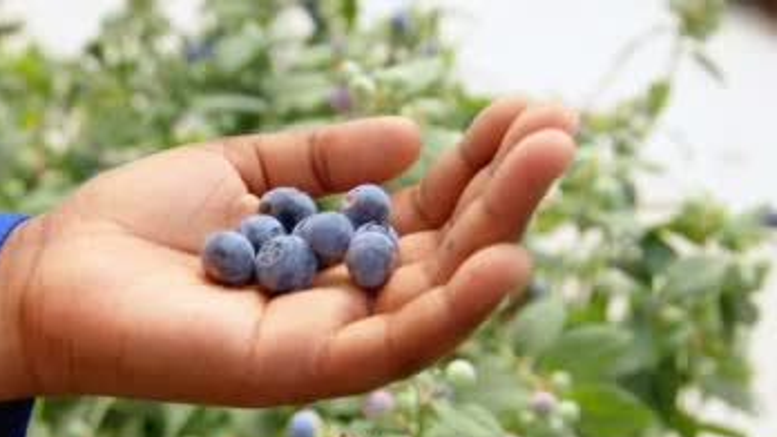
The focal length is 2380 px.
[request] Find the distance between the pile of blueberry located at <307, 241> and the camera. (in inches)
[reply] It's about 26 in away.
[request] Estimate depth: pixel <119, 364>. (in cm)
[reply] Somewhere near 66 cm.
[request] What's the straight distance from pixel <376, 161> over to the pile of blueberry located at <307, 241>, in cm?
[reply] Best guess: 4 cm.
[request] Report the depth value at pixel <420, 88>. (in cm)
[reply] It's 85 cm away.
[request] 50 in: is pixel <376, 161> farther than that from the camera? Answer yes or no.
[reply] No
